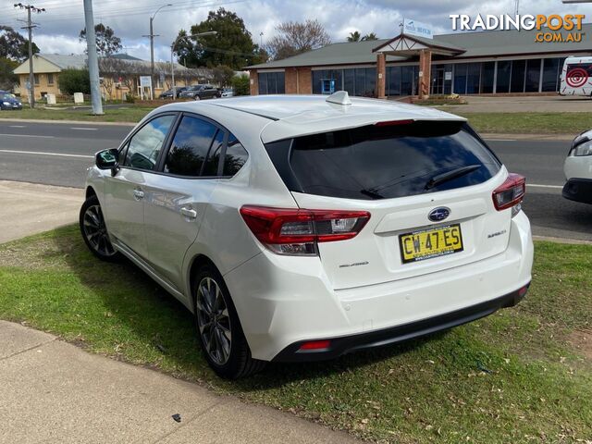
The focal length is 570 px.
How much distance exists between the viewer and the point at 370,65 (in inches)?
1954

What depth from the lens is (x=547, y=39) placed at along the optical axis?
151 feet

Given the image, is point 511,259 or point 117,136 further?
point 117,136

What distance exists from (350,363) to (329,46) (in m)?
56.0

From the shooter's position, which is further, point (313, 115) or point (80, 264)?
point (80, 264)

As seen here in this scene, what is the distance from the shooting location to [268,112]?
3453 mm

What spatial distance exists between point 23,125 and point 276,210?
29825 millimetres

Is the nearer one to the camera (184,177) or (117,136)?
(184,177)

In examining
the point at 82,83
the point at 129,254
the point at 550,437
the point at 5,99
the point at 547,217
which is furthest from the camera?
the point at 82,83

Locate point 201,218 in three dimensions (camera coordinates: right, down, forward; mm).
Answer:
(-552, -19, 3328)

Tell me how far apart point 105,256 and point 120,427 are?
295 centimetres

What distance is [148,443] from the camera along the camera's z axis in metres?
2.83

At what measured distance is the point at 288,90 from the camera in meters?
54.4

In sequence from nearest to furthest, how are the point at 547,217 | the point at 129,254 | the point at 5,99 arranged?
the point at 129,254 < the point at 547,217 < the point at 5,99

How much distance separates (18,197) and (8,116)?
102 feet

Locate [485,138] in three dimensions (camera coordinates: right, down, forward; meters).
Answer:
(5.98, -2.65, 18.06)

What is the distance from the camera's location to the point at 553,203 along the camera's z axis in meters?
8.13

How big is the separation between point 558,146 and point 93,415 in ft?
47.7

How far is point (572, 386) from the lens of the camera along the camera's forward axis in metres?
3.19

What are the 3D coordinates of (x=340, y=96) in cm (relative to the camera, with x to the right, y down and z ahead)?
(28, -79, 359)

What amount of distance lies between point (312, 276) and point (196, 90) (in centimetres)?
6386

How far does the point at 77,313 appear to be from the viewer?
438 centimetres

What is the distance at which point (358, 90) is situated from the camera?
50.7 meters
